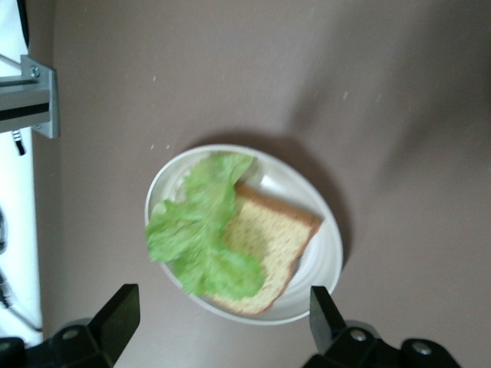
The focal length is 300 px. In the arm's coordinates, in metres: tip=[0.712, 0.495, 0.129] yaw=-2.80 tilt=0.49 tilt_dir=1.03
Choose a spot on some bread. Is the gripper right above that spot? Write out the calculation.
Bread: at (268, 229)
Going straight down, the gripper lands at: (283, 201)
Gap right in the picture ~ -0.010 m
Gap up in the picture ~ -0.024 m
Picture right, in the arm's axes = (cos(yaw), sin(yaw)) = (cos(-2.80), sin(-2.80)) = (-0.942, -0.335)
Picture up, in the arm's axes = (-sin(yaw), cos(yaw)) = (0.335, -0.942)
Move = gap right * picture right + gap up * picture up = -0.010 * (-0.942, -0.335) + (-0.024) * (0.335, -0.942) = (0.001, 0.026) m
New position = tip + move = (0.712, 0.495) + (0.001, 0.026) = (0.713, 0.521) m
Length of the move = sqrt(0.001**2 + 0.026**2) = 0.026 m
Lined up (within 0.02 m)? 0.026 >= 0.02, so no
